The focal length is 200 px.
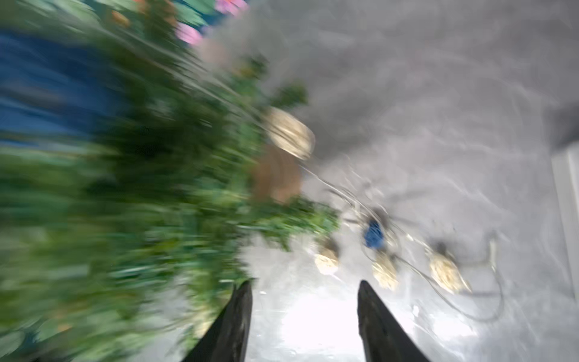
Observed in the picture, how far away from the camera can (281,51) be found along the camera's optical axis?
0.349m

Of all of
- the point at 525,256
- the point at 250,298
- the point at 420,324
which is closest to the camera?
the point at 250,298

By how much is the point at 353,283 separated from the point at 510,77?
0.283 meters

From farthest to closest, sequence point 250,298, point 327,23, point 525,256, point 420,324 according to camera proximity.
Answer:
1. point 327,23
2. point 420,324
3. point 525,256
4. point 250,298

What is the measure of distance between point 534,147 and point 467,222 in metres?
0.095

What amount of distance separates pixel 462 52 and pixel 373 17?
0.124 metres

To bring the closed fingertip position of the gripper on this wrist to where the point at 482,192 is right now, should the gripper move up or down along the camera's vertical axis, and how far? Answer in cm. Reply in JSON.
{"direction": "up", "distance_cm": 3.4}

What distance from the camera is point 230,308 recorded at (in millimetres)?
79

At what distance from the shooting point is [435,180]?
238 millimetres

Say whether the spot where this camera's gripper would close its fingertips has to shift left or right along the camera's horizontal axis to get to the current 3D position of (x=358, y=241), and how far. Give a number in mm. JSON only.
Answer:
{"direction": "right", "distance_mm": 78}

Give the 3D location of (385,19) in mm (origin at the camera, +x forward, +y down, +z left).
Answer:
(280, -202, -119)

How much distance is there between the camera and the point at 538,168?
0.663 feet

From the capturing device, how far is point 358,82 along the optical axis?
0.287m

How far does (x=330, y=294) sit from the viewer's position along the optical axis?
0.275 m

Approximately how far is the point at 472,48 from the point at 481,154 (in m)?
0.118

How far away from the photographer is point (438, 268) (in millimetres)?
228

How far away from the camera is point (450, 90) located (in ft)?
0.788

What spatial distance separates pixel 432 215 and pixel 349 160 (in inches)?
4.52

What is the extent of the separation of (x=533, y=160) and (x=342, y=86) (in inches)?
8.82

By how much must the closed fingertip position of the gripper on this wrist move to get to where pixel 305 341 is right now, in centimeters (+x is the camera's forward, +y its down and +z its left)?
(18.9, 16.6, -0.8)

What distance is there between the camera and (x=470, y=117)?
0.230m

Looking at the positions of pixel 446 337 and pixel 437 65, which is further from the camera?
pixel 437 65

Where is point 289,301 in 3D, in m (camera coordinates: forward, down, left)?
(0.299, 0.172, 0.014)

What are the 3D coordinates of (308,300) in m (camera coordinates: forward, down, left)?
(0.288, 0.165, -0.013)

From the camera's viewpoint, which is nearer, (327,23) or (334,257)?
(334,257)

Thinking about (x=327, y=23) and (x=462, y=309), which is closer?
(x=462, y=309)

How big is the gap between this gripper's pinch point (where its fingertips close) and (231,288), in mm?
70
